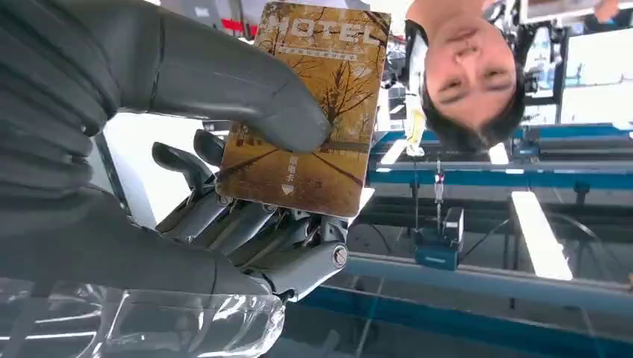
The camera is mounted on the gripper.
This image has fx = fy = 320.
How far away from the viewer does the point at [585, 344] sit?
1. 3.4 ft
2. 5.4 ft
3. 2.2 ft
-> 2. 5.4 ft
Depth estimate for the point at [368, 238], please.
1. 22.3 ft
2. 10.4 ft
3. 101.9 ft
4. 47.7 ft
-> 2. 10.4 ft
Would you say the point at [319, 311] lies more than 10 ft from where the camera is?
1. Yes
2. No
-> 2. No
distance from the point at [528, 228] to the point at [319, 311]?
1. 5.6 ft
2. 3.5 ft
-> 1. 5.6 ft
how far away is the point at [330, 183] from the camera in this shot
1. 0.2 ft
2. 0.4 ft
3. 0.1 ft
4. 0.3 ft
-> 2. 0.4 ft
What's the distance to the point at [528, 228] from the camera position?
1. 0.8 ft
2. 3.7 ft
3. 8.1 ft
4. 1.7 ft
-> 3. 8.1 ft
